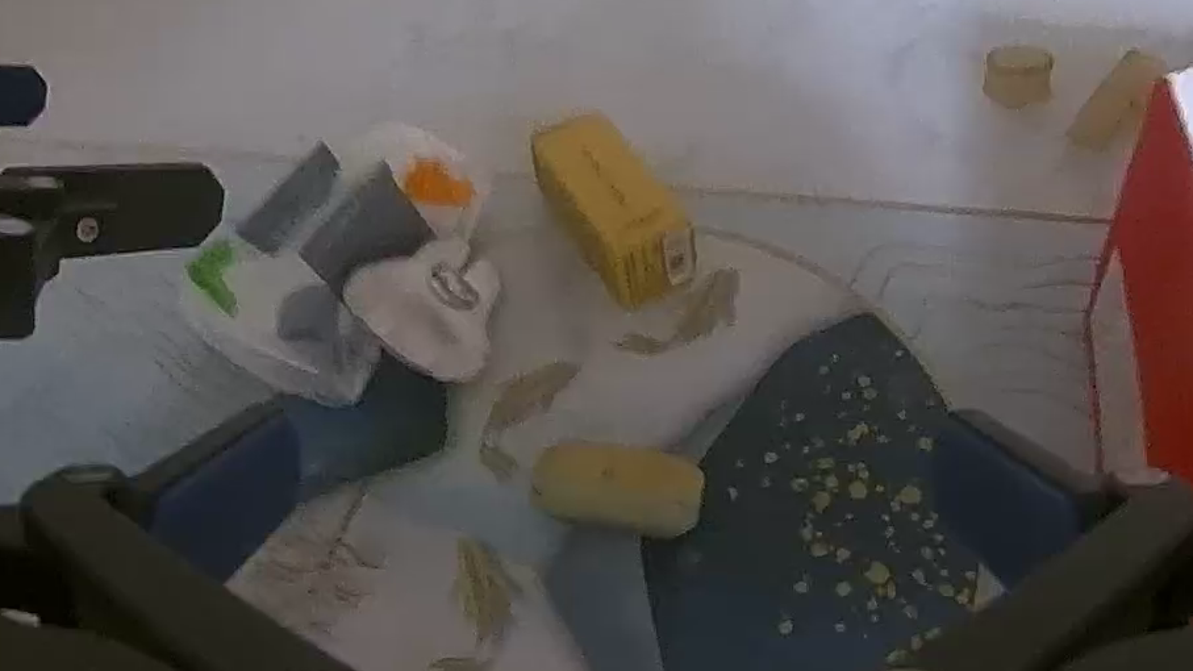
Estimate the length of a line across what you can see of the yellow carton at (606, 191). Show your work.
Real size ≈ 7.8 cm
Edge pixels: (561, 124), (672, 289)
Apparent size = sqrt((672 - 561)^2 + (289 - 124)^2) = 199 px
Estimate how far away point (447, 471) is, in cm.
31.3
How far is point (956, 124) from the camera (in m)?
0.409
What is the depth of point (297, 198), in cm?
33.6
